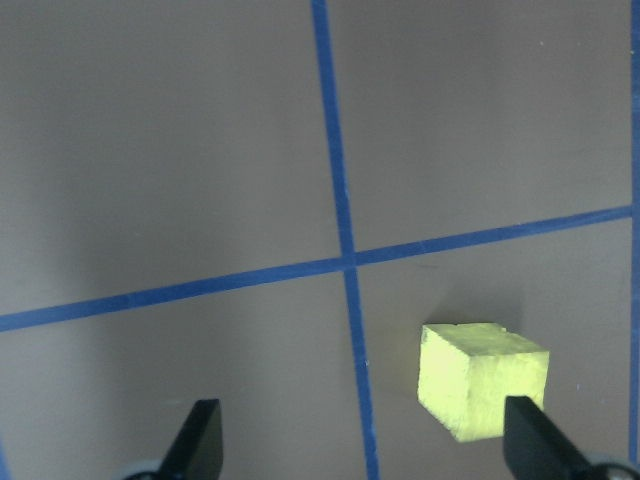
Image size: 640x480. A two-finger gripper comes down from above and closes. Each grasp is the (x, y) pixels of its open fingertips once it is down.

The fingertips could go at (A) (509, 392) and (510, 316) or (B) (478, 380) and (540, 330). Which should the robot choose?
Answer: A

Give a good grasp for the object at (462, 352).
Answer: [[439, 428], [521, 326]]

